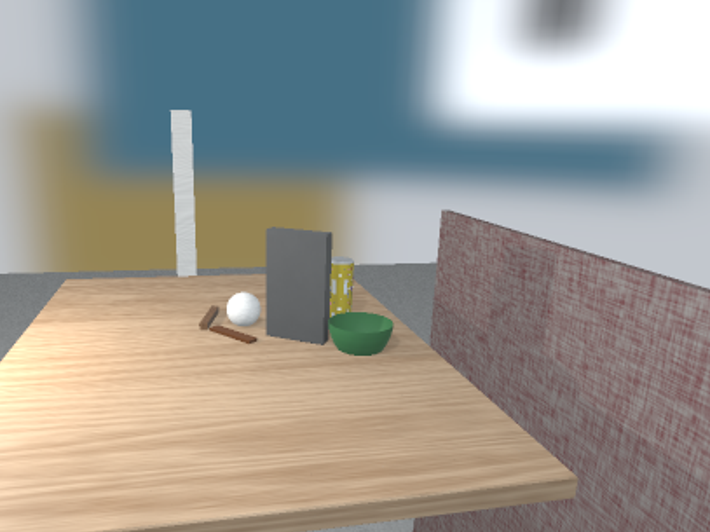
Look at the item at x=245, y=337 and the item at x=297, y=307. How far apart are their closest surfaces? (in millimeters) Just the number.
31
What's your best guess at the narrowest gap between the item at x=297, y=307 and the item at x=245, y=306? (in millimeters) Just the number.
31
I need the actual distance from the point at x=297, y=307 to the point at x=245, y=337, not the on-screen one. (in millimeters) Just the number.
111
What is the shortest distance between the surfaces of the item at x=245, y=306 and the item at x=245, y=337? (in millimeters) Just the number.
18
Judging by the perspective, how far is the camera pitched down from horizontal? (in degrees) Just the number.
13
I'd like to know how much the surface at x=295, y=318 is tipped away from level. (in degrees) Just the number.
90
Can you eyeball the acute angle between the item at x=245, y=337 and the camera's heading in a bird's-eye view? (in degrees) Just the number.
57
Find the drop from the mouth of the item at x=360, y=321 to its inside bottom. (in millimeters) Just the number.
44
